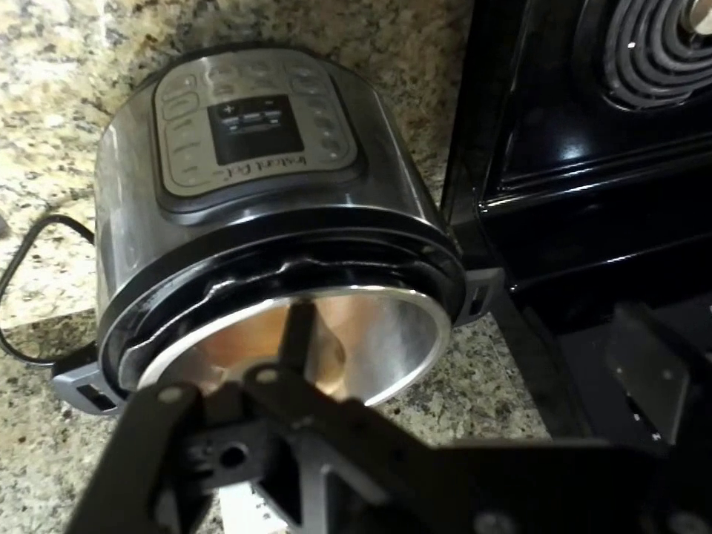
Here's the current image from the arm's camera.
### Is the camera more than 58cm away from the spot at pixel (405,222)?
no

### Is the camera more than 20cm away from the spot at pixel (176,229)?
yes

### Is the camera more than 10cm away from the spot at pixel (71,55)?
yes

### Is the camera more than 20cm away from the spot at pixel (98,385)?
yes

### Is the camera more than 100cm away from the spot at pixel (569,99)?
no

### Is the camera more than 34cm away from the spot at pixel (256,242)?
no

